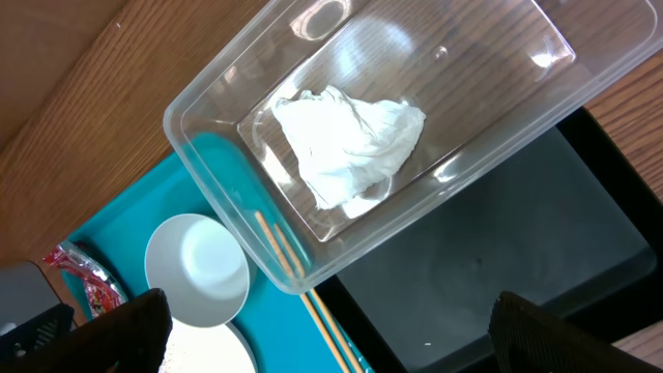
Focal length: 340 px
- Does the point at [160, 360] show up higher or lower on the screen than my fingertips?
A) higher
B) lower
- B
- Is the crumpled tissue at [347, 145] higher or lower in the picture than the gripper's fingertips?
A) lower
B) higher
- B
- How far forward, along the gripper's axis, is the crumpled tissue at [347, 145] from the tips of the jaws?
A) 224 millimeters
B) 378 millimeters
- A
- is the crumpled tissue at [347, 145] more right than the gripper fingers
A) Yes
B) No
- A
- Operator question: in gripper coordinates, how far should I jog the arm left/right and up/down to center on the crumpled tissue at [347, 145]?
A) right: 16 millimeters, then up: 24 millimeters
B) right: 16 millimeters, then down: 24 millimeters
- B
